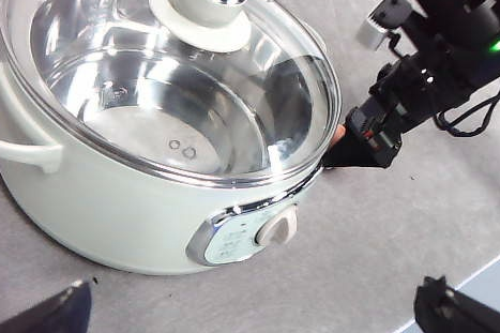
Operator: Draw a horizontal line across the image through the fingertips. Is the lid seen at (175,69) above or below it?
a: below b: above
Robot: b
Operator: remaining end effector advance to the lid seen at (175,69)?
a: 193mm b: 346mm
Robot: b
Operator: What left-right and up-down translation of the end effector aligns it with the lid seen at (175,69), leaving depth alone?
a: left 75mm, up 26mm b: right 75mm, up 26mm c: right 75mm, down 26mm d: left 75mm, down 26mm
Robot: a
